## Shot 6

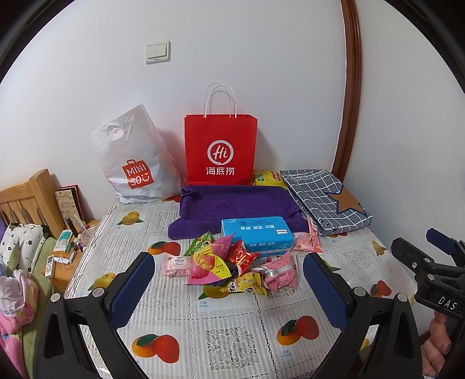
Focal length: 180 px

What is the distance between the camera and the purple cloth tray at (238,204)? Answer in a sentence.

Judging by eye, the purple cloth tray at (238,204) is 580 mm from the camera.

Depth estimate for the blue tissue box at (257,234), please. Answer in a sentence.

The camera is separated from the blue tissue box at (257,234) by 377 mm.

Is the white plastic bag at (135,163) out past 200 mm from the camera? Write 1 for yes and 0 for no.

1

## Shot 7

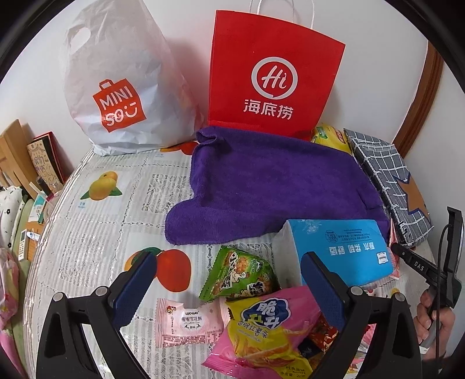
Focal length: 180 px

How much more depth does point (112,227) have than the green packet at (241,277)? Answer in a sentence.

Point (112,227) is farther from the camera than the green packet at (241,277) by 54 mm.

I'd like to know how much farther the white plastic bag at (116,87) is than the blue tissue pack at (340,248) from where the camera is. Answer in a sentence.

Depth-wise, the white plastic bag at (116,87) exceeds the blue tissue pack at (340,248) by 39 mm.

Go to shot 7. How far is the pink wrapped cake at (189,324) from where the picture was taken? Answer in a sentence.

From where the picture was taken, the pink wrapped cake at (189,324) is about 134 mm away.

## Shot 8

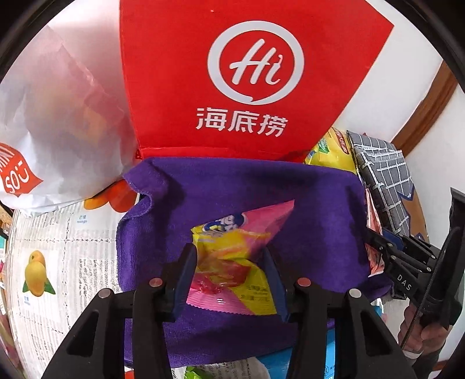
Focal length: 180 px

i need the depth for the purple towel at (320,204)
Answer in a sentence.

From the viewpoint of this photo, the purple towel at (320,204) is 238 mm away.

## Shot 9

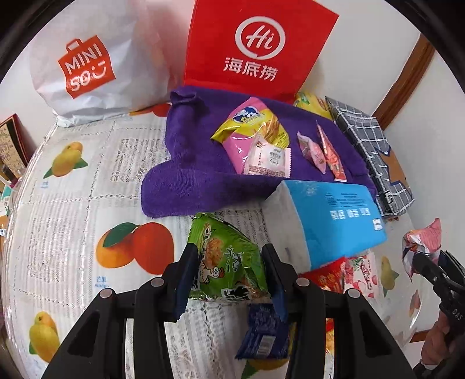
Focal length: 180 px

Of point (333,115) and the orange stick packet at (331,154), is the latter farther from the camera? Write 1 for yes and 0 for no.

0

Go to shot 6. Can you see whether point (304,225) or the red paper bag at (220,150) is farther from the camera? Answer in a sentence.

Measured from the camera, the farther of point (304,225) and the red paper bag at (220,150) is the red paper bag at (220,150).

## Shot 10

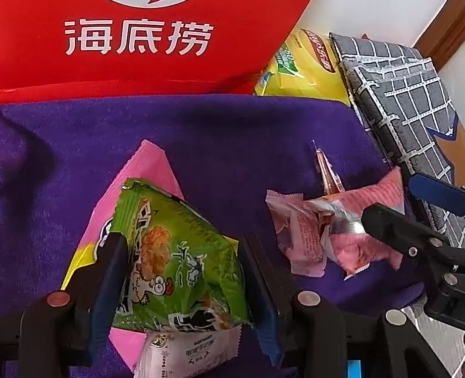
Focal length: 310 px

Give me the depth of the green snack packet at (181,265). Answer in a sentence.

The camera is separated from the green snack packet at (181,265) by 99 mm.

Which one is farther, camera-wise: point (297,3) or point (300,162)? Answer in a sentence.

Between point (297,3) and point (300,162), the object deeper in the scene is point (300,162).

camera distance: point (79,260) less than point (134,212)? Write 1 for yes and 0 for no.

0

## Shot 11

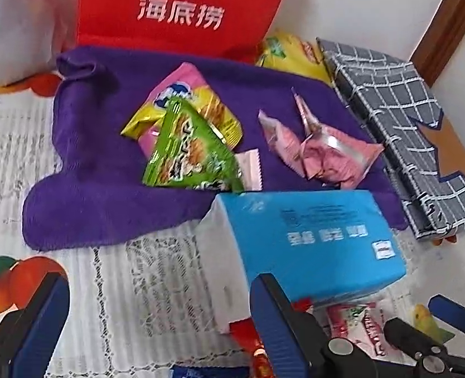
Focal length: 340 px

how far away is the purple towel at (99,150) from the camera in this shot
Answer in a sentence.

The range from the camera to the purple towel at (99,150) is 268 mm.

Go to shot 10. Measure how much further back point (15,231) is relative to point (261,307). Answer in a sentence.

Along the optical axis, point (15,231) is offset behind point (261,307) by 62 mm.

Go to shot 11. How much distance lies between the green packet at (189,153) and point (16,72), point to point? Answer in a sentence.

In the real scene, the green packet at (189,153) and point (16,72) are separated by 226 mm, point to point.

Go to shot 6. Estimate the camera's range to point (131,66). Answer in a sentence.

The estimated depth of point (131,66) from the camera is 423 mm.

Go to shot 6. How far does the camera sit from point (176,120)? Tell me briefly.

The z-distance from the camera to point (176,120) is 575 mm.

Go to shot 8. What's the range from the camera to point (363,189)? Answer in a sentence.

From where the picture was taken, point (363,189) is about 242 mm away.

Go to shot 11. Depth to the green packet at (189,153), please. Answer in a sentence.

From where the picture was taken, the green packet at (189,153) is about 242 mm away.

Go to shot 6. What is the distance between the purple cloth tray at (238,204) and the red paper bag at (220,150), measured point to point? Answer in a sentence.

Between the purple cloth tray at (238,204) and the red paper bag at (220,150), the distance is 185 mm.

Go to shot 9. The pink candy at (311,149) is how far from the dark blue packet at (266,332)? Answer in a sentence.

In the real scene, the dark blue packet at (266,332) and the pink candy at (311,149) are separated by 258 mm, point to point.

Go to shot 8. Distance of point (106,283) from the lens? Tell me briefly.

From the lens, point (106,283) is about 143 mm away.

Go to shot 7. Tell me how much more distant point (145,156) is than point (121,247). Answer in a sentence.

The camera's distance to point (145,156) is greater than its distance to point (121,247) by 113 mm.

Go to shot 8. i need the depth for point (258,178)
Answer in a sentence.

Seen from the camera, point (258,178) lies at a depth of 229 mm.

